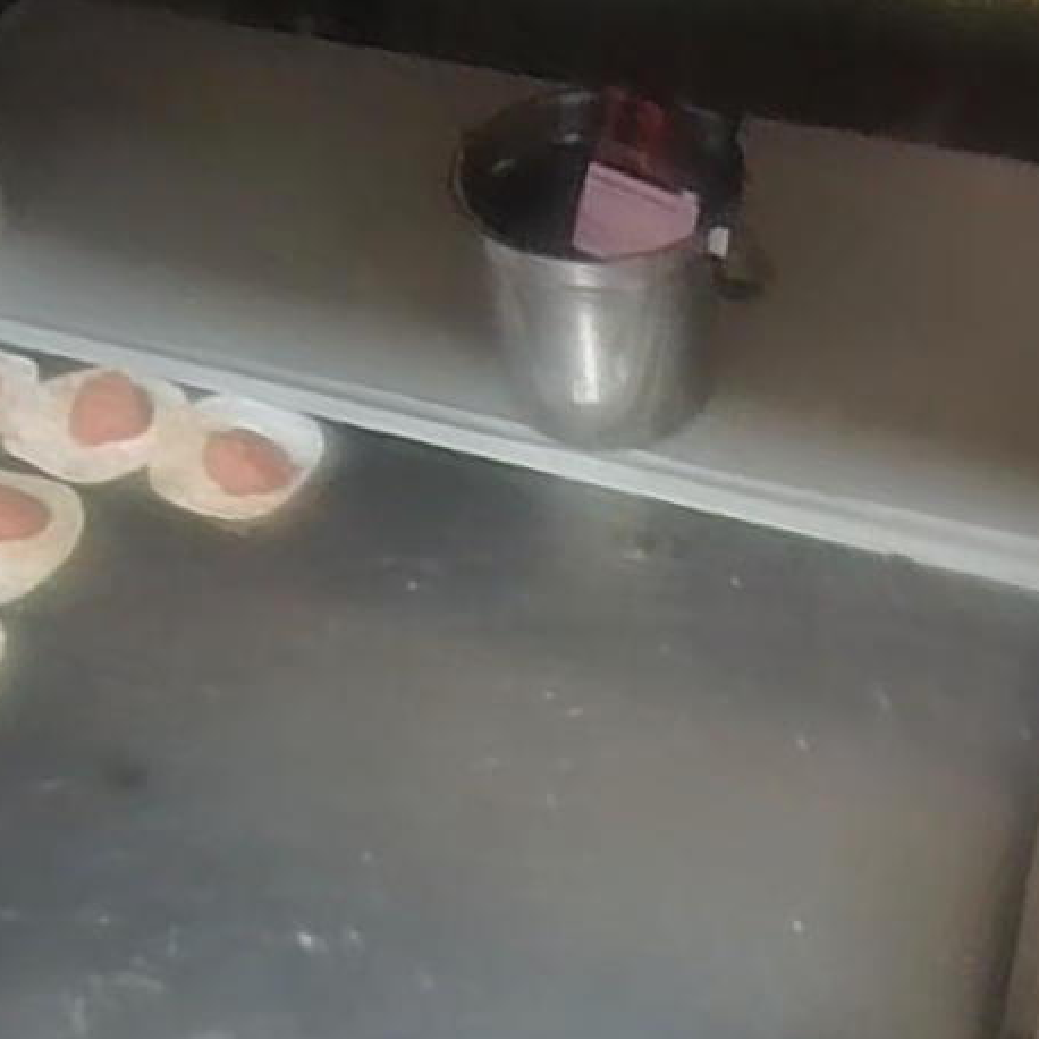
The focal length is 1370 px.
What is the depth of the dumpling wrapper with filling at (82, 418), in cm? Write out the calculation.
Edge pixels: (9, 408), (184, 407)
Physical span: about 8.8 cm
Span in pixels = sqrt((184 - 9)^2 + (408 - 407)^2) = 175 px
Distance = focal length * physical span / span in pixels = 1370 * 8.8 / 175 = 68.9 cm
